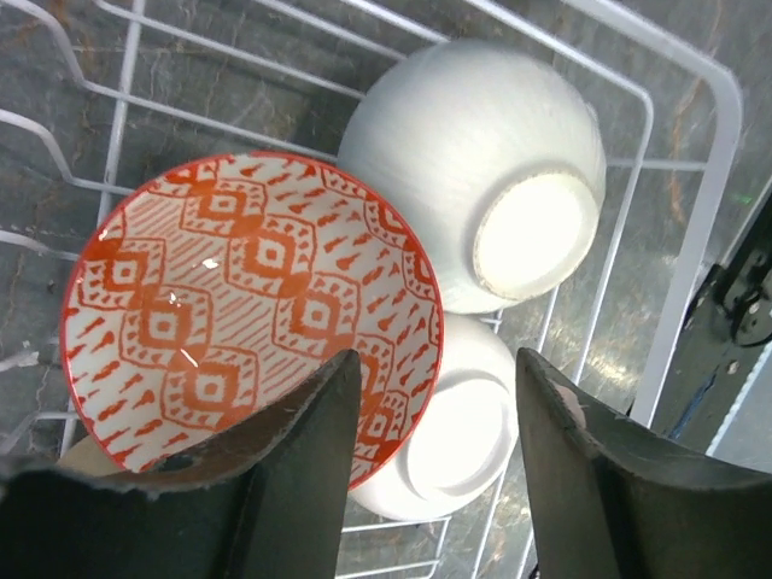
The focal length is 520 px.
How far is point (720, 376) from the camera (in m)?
0.447
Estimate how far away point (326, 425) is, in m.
0.101
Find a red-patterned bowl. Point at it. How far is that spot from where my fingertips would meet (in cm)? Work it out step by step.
Where the fingertips would meet: at (435, 356), depth ≈ 14.9 cm
Red-patterned bowl: at (224, 302), depth ≈ 17.9 cm
Forward = object depth − fingertip depth = 17.9 − 14.9 = 3.0 cm
Right of the fingertips ≈ -7.3 cm
Down from the fingertips ≈ -1.5 cm
Straight-line distance = √(forward² + right² + down²) = √(3.0² + (-7.3)² + (-1.5)²) = 8.0 cm
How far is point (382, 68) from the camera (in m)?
0.250
